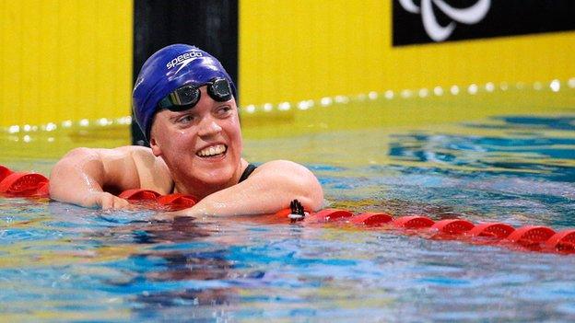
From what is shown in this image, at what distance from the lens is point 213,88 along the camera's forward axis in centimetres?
987

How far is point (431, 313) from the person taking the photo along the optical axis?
21.9 feet

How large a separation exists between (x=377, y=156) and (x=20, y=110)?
8.85 feet

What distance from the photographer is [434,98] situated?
22.3m

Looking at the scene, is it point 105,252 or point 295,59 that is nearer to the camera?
point 105,252

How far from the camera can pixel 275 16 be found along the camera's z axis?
66.5 feet

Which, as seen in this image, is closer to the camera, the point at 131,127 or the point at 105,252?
the point at 105,252

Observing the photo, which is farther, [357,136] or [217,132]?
[357,136]

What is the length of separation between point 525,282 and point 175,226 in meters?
2.18

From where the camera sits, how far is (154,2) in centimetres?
1778

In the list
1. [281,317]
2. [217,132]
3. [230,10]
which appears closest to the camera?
[281,317]

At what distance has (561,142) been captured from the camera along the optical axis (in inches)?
658

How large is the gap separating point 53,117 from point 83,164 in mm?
6632

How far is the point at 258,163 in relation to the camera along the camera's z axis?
14523 millimetres

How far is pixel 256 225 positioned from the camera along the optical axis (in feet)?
30.9

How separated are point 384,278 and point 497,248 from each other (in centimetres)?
109

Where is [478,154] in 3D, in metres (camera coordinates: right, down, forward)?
(1.15, -0.04, 15.62)

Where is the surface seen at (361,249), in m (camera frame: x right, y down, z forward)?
(0.24, 0.29, 8.50)

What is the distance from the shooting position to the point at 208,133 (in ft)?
32.3

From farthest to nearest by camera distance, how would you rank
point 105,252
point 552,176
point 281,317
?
point 552,176 > point 105,252 > point 281,317

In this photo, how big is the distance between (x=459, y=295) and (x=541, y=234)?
70.0 inches

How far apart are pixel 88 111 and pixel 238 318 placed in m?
11.1

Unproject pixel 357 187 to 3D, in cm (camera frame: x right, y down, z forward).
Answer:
(34, 12, 1240)
